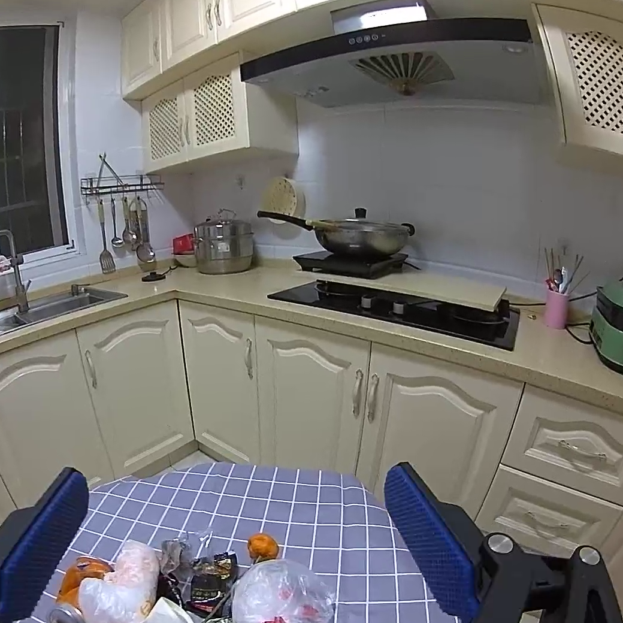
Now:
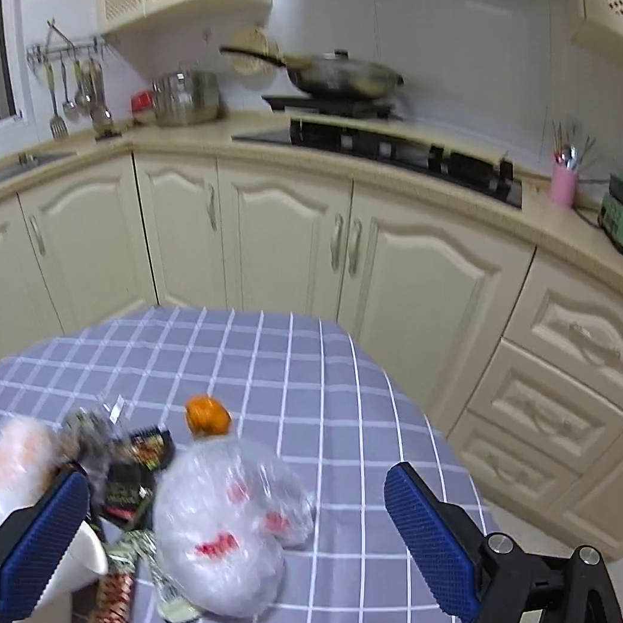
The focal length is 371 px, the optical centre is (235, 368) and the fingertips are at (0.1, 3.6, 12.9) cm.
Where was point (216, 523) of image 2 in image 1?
[273, 610]
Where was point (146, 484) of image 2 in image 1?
[221, 589]
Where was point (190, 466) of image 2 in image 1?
[256, 576]
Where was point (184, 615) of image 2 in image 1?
out of view
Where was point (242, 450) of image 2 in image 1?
[288, 567]
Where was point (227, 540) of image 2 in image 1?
[279, 620]
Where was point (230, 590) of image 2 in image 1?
out of view
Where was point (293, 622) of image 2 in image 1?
out of view
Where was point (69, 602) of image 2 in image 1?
out of view
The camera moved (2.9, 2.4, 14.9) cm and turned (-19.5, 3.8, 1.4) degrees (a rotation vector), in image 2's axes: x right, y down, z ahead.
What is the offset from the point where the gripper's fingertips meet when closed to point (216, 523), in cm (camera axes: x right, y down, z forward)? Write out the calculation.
Same point in image 1: (273, 610)
Lens distortion: too large to triangulate
Depth by eye ~ 20.2 cm
Right of the camera ~ -1.1 cm
Down from the camera ~ 9.0 cm
From the fingertips = (right, down, depth) - fingertips = (-1.1, 9.0, 20.2) - (0.1, 3.6, 12.9) = (-1.2, 5.4, 7.3) cm
Between the fingers? no
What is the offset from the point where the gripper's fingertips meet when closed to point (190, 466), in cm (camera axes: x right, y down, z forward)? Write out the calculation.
Same point in image 1: (256, 576)
Lens distortion: too large to triangulate
Depth by eye ~ 22.8 cm
Right of the camera ~ -2.9 cm
Down from the camera ~ 6.2 cm
From the fingertips = (right, down, depth) - fingertips = (-2.9, 6.2, 22.8) - (0.1, 3.6, 12.9) = (-3.0, 2.6, 9.9) cm
Between the fingers? no
